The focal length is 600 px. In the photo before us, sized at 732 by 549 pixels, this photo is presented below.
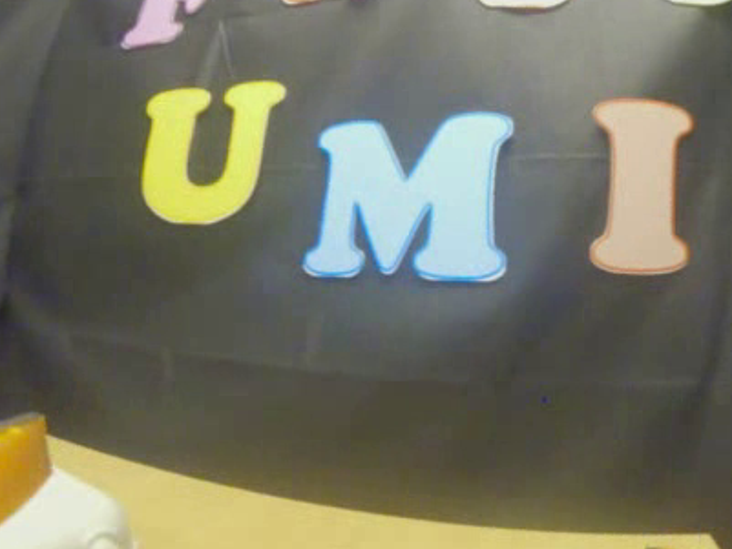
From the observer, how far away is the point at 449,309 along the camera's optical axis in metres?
0.903

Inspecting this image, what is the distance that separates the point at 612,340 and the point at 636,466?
23.0cm

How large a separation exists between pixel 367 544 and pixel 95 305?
77.3 cm

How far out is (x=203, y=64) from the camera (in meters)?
1.117

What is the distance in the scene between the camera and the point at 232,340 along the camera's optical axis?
101.1cm

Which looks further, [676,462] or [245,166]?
[245,166]

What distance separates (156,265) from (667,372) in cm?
92.1

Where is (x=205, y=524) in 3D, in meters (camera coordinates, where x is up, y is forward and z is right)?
(-0.350, 0.663, -0.221)

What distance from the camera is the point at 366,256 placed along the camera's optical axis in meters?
0.961

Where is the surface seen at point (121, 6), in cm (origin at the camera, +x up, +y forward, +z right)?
(74.1, 122.3, -64.9)

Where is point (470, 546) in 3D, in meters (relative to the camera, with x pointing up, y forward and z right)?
(-0.368, 0.619, 0.110)

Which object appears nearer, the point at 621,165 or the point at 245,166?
the point at 621,165

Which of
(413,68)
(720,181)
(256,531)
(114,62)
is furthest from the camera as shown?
(114,62)

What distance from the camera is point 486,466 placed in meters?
0.854

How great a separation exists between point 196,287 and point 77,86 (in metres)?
0.682

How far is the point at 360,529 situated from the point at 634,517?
44.1 cm

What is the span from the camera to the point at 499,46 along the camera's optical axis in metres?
0.935

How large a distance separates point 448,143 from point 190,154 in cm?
49.5

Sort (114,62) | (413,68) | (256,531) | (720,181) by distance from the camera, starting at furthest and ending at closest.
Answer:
(114,62), (413,68), (720,181), (256,531)

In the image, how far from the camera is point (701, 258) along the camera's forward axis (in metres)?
0.781

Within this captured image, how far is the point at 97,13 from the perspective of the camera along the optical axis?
1.245 m

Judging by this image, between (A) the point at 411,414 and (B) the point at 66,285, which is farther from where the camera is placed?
(B) the point at 66,285

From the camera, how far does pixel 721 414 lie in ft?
2.419
